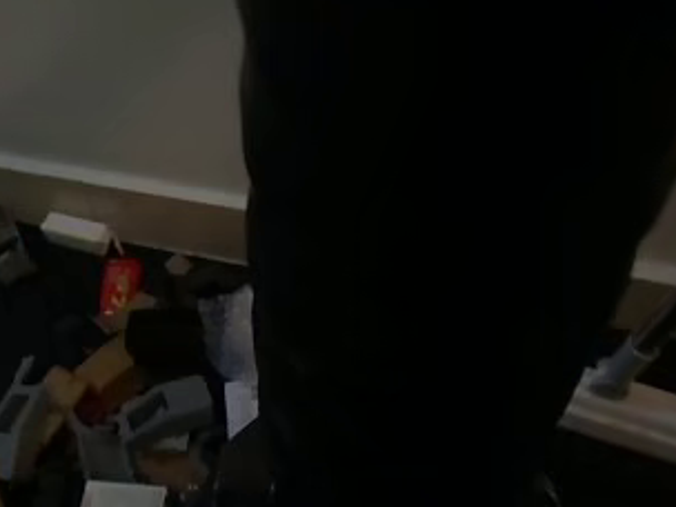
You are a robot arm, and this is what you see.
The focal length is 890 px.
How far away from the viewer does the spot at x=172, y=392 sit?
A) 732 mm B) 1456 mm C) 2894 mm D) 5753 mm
A
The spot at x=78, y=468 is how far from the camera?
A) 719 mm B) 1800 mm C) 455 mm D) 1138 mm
A
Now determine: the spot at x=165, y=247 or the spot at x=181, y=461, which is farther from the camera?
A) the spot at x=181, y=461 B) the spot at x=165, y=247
B
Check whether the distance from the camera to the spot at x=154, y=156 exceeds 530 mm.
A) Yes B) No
A
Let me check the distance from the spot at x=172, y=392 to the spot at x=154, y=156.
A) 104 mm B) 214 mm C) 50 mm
B
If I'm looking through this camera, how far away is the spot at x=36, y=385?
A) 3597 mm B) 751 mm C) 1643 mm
B
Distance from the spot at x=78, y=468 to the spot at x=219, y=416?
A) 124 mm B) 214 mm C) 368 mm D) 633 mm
A
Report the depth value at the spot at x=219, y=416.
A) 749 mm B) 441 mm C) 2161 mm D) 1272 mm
A
